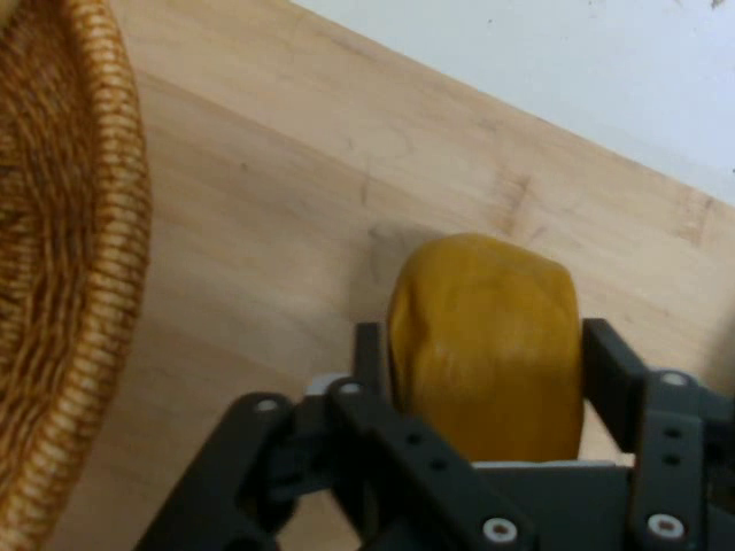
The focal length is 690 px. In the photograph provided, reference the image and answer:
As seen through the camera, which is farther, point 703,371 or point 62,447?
point 703,371

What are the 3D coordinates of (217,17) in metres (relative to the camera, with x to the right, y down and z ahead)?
(-0.052, -0.089, 0.241)

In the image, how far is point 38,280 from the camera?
0.679 feet

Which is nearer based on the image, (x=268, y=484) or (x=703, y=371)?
(x=268, y=484)

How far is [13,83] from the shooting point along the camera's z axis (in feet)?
0.696

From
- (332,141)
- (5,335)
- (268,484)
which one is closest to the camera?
(268,484)

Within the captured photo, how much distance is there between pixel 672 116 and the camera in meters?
0.261

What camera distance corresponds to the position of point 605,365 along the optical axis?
0.168m

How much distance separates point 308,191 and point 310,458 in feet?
0.375

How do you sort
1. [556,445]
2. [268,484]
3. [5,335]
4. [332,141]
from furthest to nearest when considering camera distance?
[332,141] > [5,335] > [556,445] > [268,484]

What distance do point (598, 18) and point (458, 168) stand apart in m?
0.084

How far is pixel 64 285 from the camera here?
20.6 centimetres

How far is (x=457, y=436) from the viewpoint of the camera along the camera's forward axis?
0.169 m

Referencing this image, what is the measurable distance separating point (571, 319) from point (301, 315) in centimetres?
8.6

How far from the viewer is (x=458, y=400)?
17.2 centimetres

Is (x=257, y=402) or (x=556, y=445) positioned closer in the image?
(x=257, y=402)

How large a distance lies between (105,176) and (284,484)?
75mm

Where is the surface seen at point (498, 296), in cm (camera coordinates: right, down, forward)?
(3.5, 0.6, 18.4)

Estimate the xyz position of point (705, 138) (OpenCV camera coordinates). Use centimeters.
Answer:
(12.6, -5.1, 26.1)

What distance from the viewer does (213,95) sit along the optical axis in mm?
236

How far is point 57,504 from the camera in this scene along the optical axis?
142 mm

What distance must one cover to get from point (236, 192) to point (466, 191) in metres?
0.079

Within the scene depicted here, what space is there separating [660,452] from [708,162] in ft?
0.600
